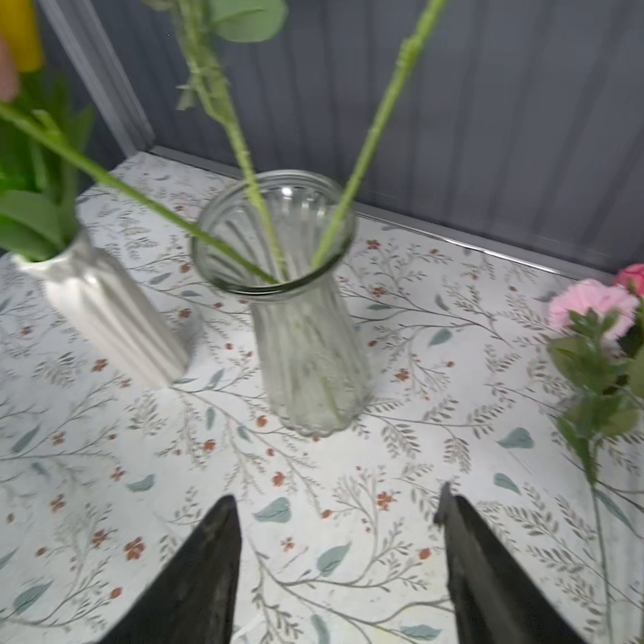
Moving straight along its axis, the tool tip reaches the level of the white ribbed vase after 20 cm.
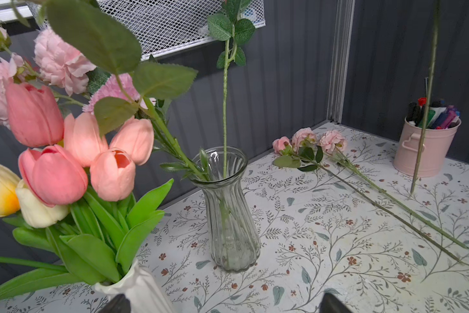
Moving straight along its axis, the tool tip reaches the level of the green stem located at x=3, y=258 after 7 cm.
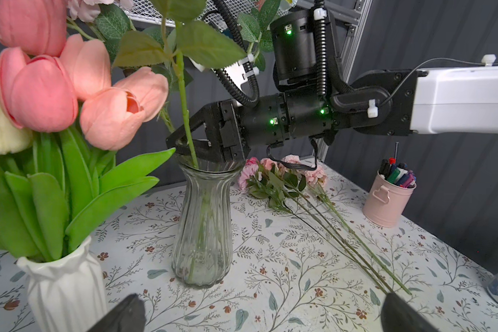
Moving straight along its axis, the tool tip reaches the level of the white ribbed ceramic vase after 8 cm.
